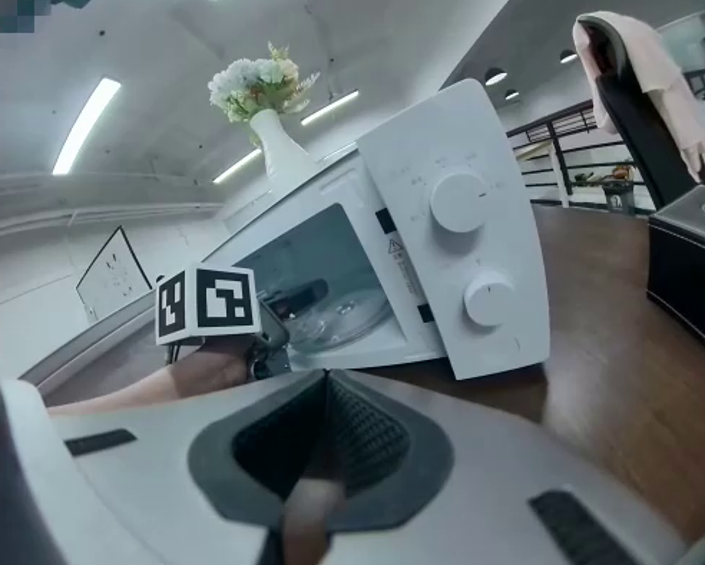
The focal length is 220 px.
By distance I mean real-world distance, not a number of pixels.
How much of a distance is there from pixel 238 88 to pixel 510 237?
0.473m

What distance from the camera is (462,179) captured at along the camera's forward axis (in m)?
0.118

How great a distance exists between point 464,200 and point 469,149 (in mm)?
35

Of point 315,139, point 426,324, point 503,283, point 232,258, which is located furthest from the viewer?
point 315,139

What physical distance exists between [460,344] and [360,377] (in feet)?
0.435

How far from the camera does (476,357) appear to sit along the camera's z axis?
0.192 metres

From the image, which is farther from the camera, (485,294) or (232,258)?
(232,258)

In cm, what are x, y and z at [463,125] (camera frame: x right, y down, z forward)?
(7.4, -9.9, 11.3)

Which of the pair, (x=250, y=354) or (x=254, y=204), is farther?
(x=254, y=204)

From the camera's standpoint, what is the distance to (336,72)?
134.03 inches

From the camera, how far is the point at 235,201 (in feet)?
16.284

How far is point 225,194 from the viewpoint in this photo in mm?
4873

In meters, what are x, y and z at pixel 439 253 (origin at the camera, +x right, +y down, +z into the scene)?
(0.065, -0.021, 0.158)

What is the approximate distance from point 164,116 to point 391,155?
434.3 centimetres

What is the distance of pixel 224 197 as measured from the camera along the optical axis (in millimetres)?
4895

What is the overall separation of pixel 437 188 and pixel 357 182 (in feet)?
0.267

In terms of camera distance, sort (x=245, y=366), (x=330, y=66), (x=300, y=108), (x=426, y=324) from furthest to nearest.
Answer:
(x=330, y=66)
(x=300, y=108)
(x=426, y=324)
(x=245, y=366)

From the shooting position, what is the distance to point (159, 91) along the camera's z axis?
1.611 m

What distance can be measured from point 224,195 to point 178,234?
5.950 feet

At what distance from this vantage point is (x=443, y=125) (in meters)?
0.116

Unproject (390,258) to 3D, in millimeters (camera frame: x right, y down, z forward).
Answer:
(37, -23, 208)

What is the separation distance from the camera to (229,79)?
254 millimetres

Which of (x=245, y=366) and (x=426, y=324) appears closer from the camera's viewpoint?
(x=245, y=366)
